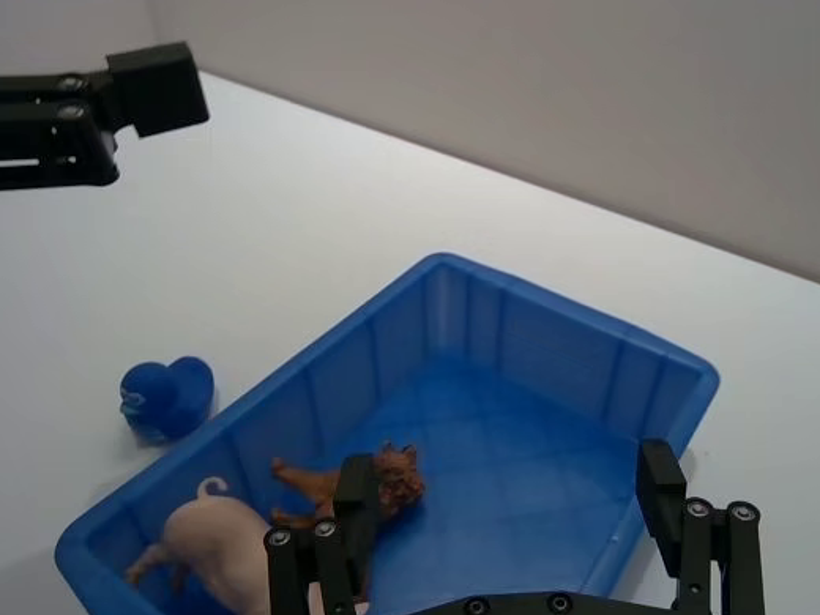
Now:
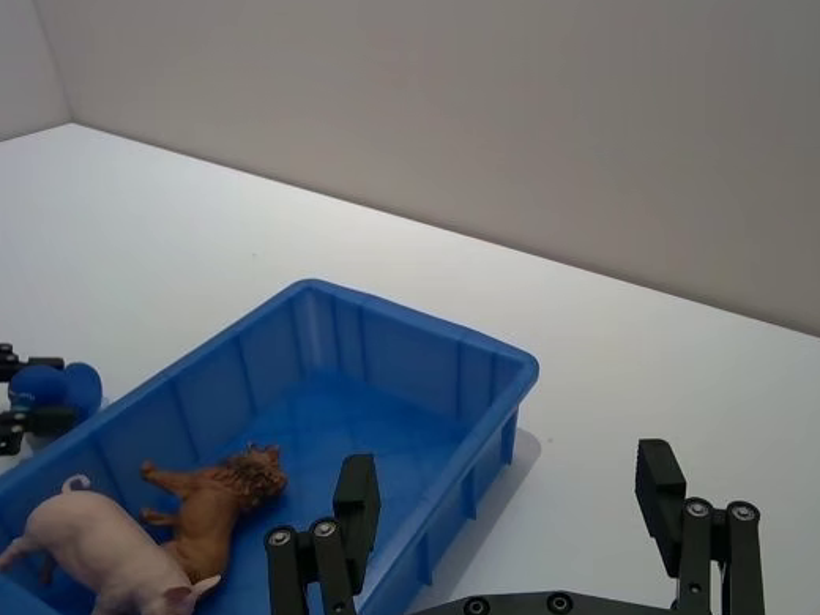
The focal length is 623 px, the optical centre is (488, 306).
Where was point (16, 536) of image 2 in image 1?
[151, 543]
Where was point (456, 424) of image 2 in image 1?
[601, 427]
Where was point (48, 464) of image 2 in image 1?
[183, 463]
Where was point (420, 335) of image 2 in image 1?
[573, 327]
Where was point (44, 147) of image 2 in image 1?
hidden
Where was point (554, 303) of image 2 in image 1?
[694, 288]
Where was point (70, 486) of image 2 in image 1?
[205, 490]
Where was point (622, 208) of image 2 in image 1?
[780, 184]
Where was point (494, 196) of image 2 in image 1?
[625, 161]
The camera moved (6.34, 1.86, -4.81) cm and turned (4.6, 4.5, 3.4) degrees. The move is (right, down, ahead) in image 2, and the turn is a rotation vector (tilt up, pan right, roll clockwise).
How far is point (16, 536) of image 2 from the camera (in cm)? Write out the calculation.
Match in image 1: (151, 543)
Lens distortion: small
With the camera's turn undone = (151, 543) rotated by (-4.6, -4.5, -3.4) degrees = (88, 638)
Disparity in y = 638 - 536 = 102 px
Pixels from centre = 638 - 306 = 332 px
Depth = (focal length × move down - pixels from centre × move ahead) / disparity = (623 × 1.86 - 332 × (-4.81)) / 102 = (1158.78 - (-1596.92)) / 102 = 2755.7 / 102 = 27.0 cm
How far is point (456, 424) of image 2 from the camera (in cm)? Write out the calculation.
Match in image 1: (601, 427)
Lens distortion: small
With the camera's turn undone = (601, 427) rotated by (-4.6, -4.5, -3.4) degrees = (561, 473)
Disparity in x = 561 - 456 = 105 px
Pixels from centre = 561 - 488 = 73 px
Depth = (focal length × move right - pixels from centre × move ahead) / disparity = (623 × 6.34 - 73 × (-4.81)) / 105 = (3949.82 - (-351.13)) / 105 = 4300.95 / 105 = 41.0 cm
